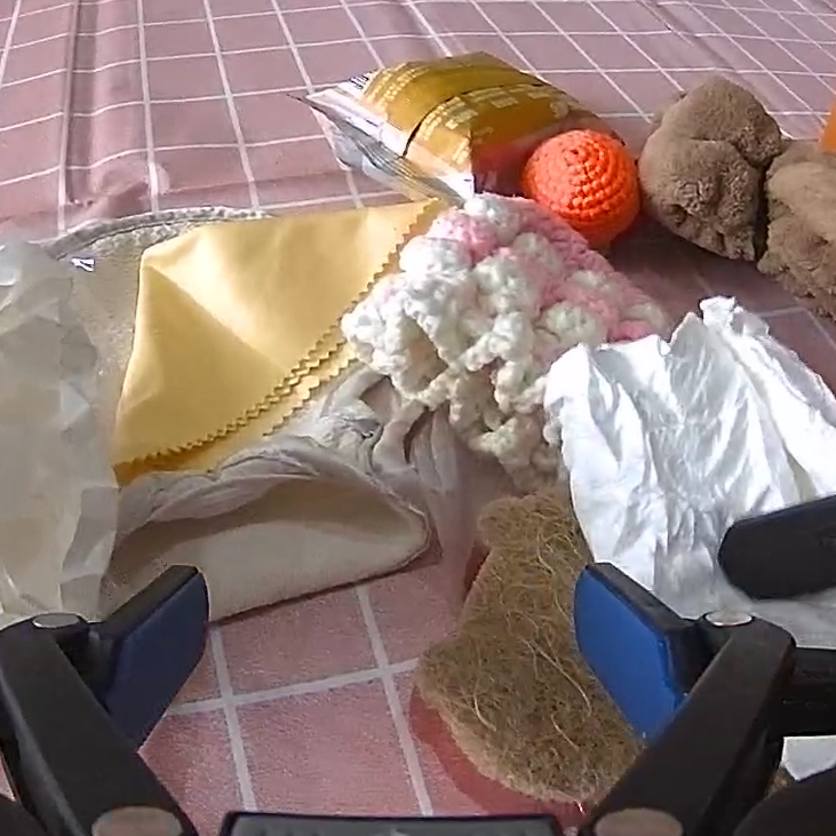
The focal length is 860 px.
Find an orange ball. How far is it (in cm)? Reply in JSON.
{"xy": [580, 174], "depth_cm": 27.9}
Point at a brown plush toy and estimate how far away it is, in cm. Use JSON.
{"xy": [834, 225], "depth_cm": 23.5}
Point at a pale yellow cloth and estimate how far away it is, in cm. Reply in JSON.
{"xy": [237, 329], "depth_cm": 26.1}
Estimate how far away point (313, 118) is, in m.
0.369
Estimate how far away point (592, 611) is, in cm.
12.5
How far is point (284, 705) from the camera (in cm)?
19.4
